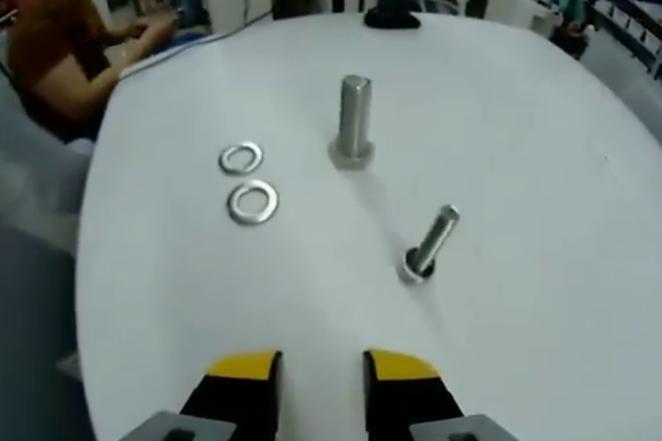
Would you mind estimating how wide the small washer seen at column 240, row 216 is (cm)? Format: JSON
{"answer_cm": 3.5}
I'd like the distance from the camera to the small washer seen at column 240, row 216. In cm, please. Format: JSON
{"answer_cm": 18.7}
